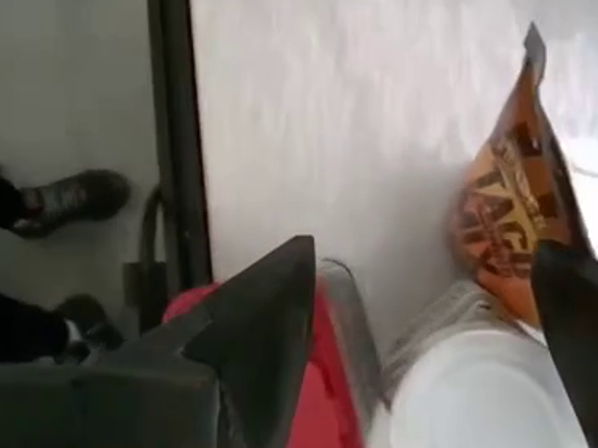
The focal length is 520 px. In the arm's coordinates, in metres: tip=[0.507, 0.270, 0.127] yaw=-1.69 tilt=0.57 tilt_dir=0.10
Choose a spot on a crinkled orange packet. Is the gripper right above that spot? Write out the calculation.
Crinkled orange packet: at (515, 206)
Spot straight below the gripper: (439, 266)
Error right in the image ≈ 0.023 m
Error up in the image ≈ 0.014 m
Image right, in the arm's axes = (cos(yaw), sin(yaw)) = (cos(-1.69), sin(-1.69)) = (-0.119, -0.993)
Image up, in the arm's axes = (-sin(yaw), cos(yaw)) = (0.993, -0.119)
Move = error right × image right + error up × image up = 0.023 × (-0.119, -0.993) + 0.014 × (0.993, -0.119) = (0.011, -0.025) m
New position = tip + move = (0.507, 0.270) + (0.011, -0.025) = (0.518, 0.245) m
Distance to move = √(0.011² + (-0.025)²) = 0.027 m
Lined up (within 0.02 m)? 0.027 ≥ 0.02, so no
